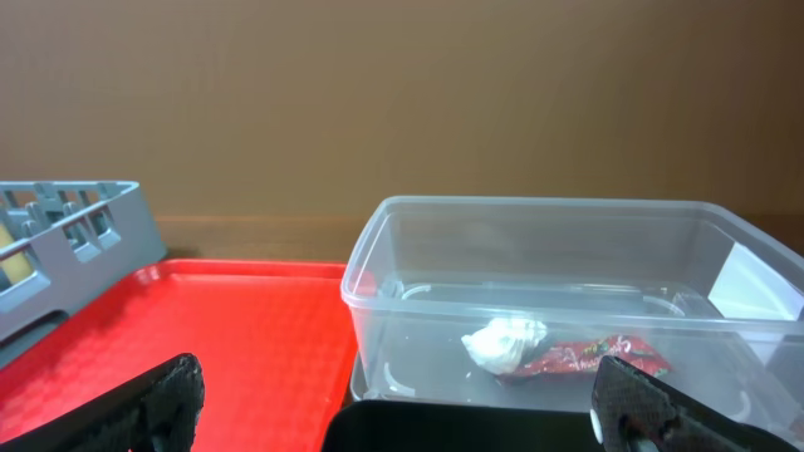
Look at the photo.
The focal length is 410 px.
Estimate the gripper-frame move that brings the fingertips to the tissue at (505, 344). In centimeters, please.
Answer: right 7.0, down 11.4 and forward 14.2
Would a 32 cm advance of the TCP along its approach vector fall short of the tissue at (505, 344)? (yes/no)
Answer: no
